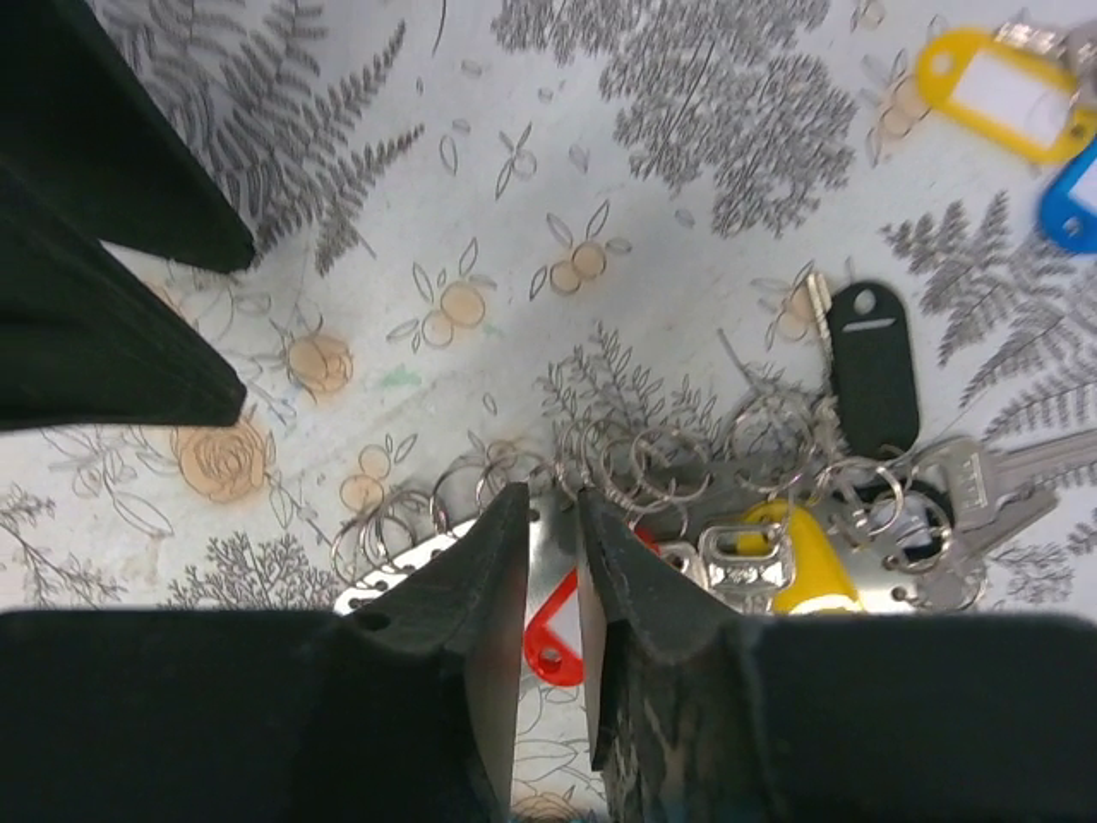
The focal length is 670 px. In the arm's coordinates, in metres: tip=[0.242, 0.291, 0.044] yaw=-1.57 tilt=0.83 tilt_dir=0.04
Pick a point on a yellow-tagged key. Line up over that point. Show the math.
Yellow-tagged key: pixel (820, 587)
Where the gripper would land: (559, 479)
Gap right in the image ≈ 0.067 m
Gap up in the image ≈ -0.026 m
Image right, in the arm's axes = (cos(yaw), sin(yaw)) = (cos(-1.57), sin(-1.57)) = (0.001, -1.000)
Image up, in the arm's axes = (-sin(yaw), cos(yaw)) = (1.000, 0.001)
Move = gap right × image right + gap up × image up = 0.067 × (0.001, -1.000) + (-0.026) × (1.000, 0.001) = (-0.026, -0.067) m
Target = tip + move = (0.242, 0.291) + (-0.026, -0.067) = (0.216, 0.224) m
Length of the move = √((-0.026)² + (-0.067)²) = 0.072 m
Lined up before moving (within 0.02 m)? 0.072 ≥ 0.02, so no
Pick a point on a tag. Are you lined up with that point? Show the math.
Tag: pixel (1012, 95)
Where the gripper would land: (559, 479)
Gap right in the image ≈ 0.119 m
Gap up in the image ≈ 0.101 m
Image right, in the arm's axes = (cos(yaw), sin(yaw)) = (cos(-1.57), sin(-1.57)) = (0.001, -1.000)
Image up, in the arm's axes = (-sin(yaw), cos(yaw)) = (1.000, 0.001)
Move = gap right × image right + gap up × image up = 0.119 × (0.001, -1.000) + 0.101 × (1.000, 0.001) = (0.101, -0.119) m
Target = tip + move = (0.242, 0.291) + (0.101, -0.119) = (0.343, 0.172) m
Length of the move = √(0.101² + (-0.119)²) = 0.156 m
Lined up (within 0.02 m)? 0.156 ≥ 0.02, so no
